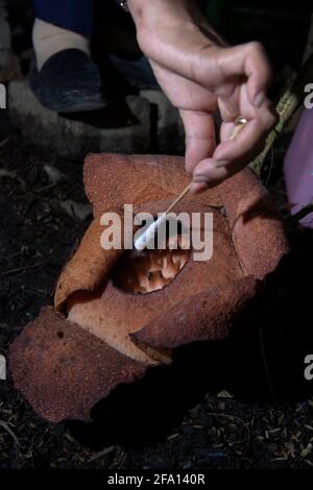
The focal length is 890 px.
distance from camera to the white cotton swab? 69.7 centimetres
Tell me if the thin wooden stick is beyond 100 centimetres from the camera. No
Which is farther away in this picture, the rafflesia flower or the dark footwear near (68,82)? The dark footwear
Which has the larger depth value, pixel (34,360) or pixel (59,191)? Pixel (59,191)
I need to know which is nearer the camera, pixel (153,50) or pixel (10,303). Pixel (153,50)
